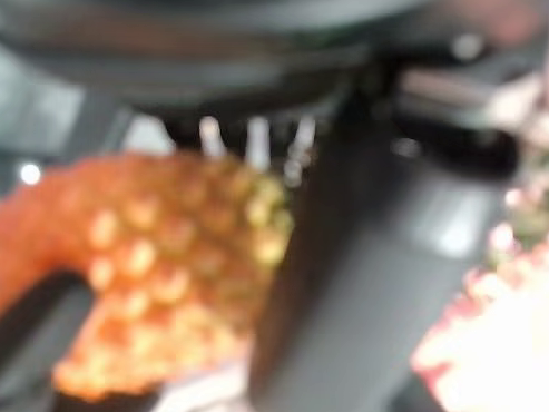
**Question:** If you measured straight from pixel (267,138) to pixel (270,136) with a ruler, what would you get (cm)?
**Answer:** 0.2 cm

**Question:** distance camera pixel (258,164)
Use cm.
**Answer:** 15.3 cm

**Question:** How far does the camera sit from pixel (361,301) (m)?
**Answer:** 0.061 m

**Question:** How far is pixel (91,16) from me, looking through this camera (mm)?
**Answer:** 51 mm

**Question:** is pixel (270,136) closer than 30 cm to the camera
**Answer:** Yes

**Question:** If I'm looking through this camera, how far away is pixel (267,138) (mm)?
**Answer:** 143 mm

